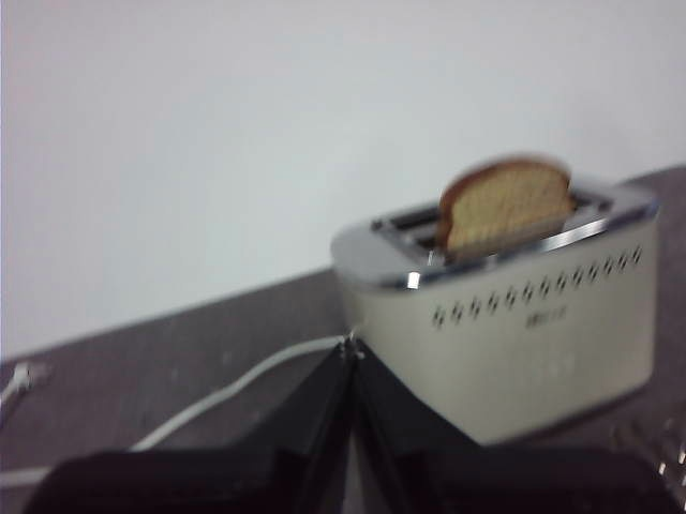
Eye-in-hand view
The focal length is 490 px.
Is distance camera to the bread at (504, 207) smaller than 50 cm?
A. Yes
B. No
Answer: A.
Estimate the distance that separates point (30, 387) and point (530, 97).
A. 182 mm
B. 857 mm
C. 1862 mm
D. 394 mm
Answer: B.
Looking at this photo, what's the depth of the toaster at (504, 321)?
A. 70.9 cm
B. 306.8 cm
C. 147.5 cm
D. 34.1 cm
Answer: D.
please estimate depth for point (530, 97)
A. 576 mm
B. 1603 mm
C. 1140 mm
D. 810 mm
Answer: D.
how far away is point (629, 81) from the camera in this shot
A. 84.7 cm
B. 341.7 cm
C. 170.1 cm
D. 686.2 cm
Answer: A.
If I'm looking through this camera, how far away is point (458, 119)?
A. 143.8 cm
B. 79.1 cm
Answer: B.
